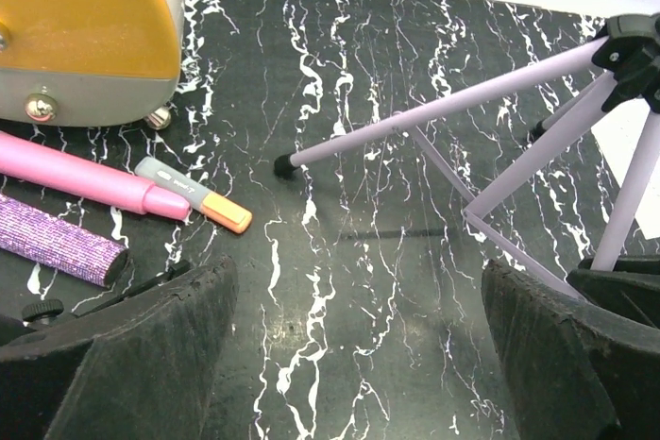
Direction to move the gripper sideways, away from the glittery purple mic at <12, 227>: right.
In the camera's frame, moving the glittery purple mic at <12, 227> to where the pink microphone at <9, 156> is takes 22 millimetres left, 59 millimetres up and 22 millimetres forward.
